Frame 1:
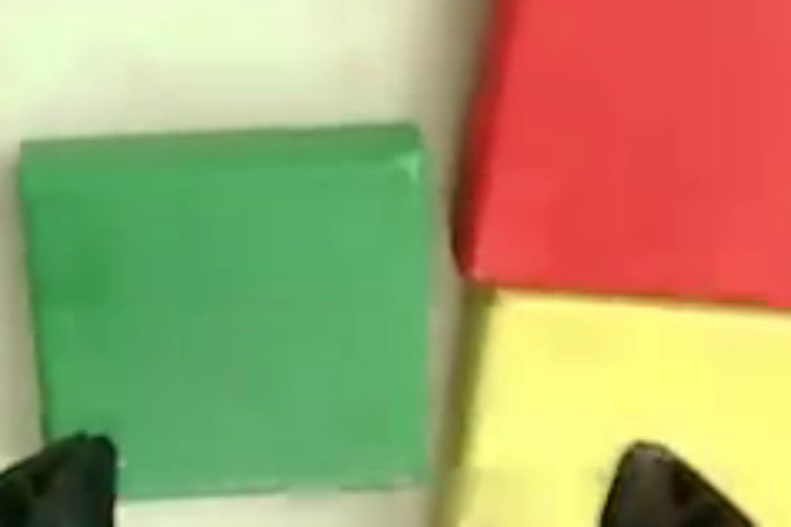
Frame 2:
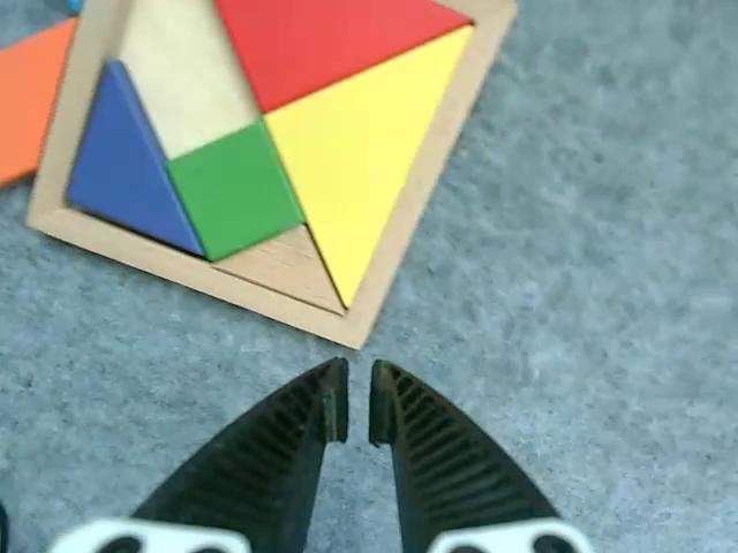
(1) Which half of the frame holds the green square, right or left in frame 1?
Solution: left
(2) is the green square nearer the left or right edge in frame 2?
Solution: left
